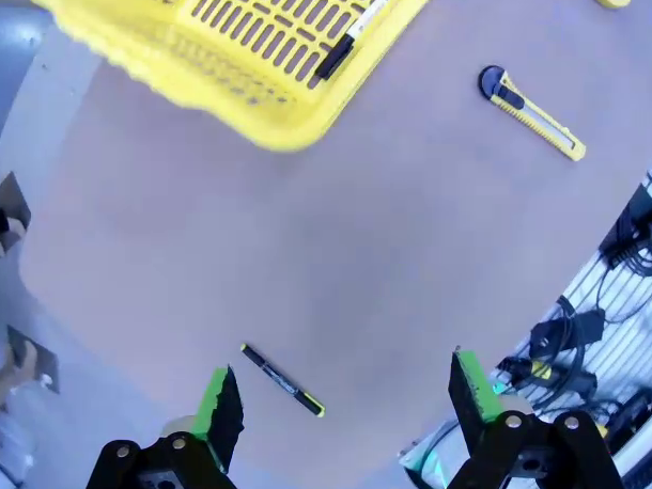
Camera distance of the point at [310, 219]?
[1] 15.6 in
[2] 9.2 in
1
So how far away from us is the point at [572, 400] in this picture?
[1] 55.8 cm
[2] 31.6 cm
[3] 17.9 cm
1
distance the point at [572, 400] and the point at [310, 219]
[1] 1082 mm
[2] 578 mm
2
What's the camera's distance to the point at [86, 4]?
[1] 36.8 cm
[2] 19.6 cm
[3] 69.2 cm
2
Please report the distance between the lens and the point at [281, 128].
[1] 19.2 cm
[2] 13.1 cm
1
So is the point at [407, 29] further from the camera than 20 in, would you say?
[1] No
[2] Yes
1
